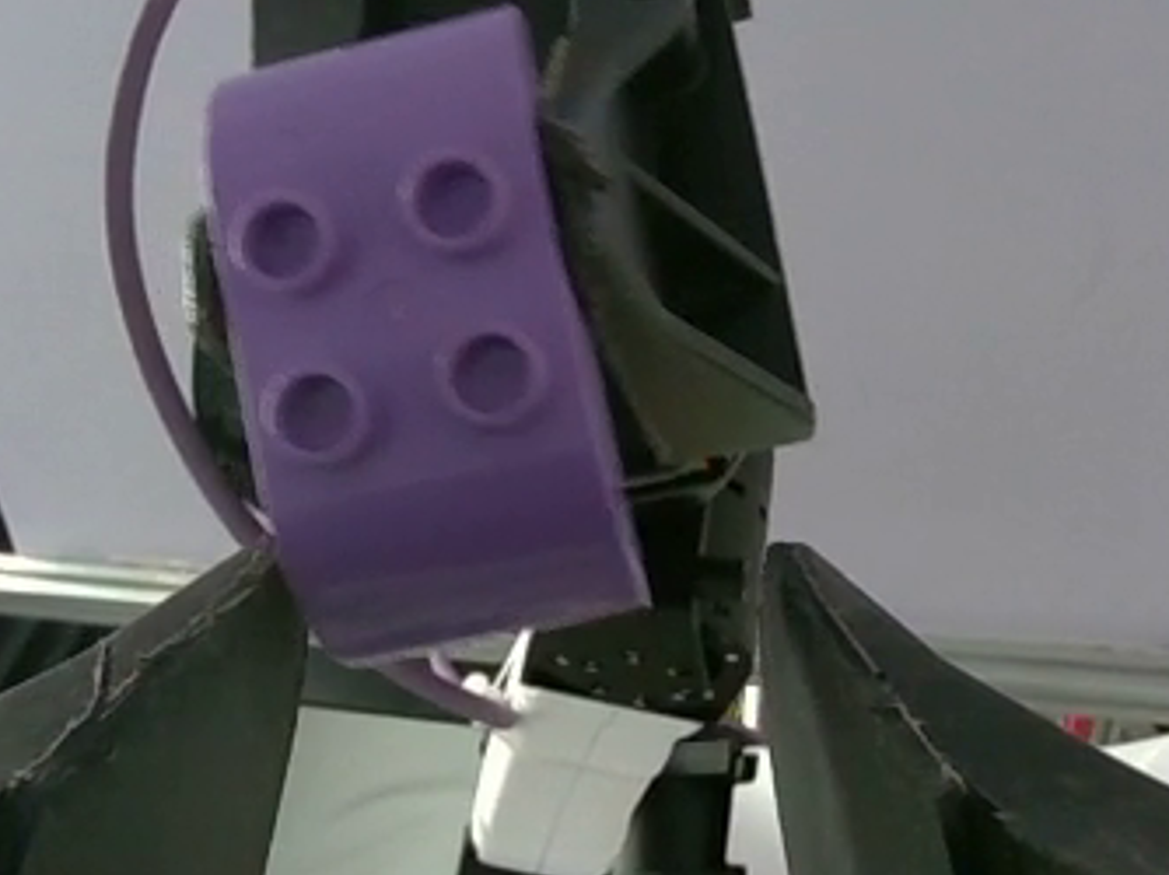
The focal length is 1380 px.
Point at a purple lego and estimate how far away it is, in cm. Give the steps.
Position in the image: (421, 386)
Endpoints: (347, 49), (473, 634)
Size in the image = √((473 - 347)² + (634 - 49)²) = 598 px
Physical size ≈ 5.7 cm
Distance from the camera = focal length × physical size / size in the image = 1380 × 5.7 / 598 = 13.2 cm
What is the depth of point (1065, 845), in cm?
6.9
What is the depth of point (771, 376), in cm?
17.9
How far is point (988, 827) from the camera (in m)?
0.074
